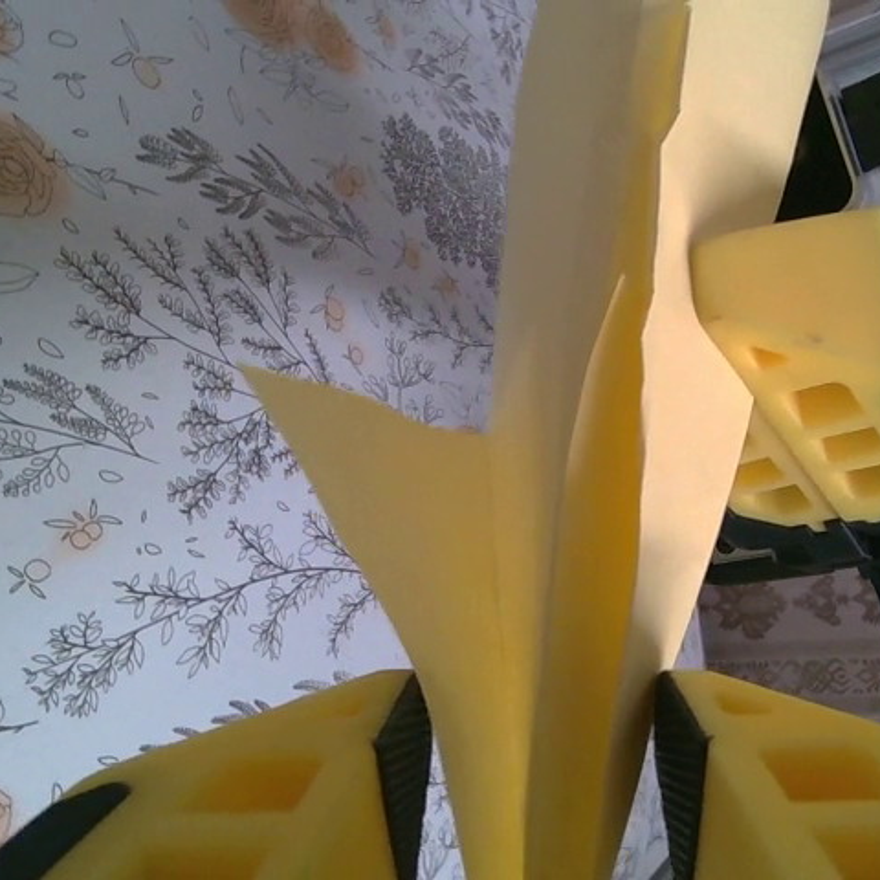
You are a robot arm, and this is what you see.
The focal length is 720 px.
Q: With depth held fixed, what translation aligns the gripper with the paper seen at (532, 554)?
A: 0.1 centimetres left / 2.2 centimetres up
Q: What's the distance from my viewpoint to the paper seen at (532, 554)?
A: 8.6 centimetres
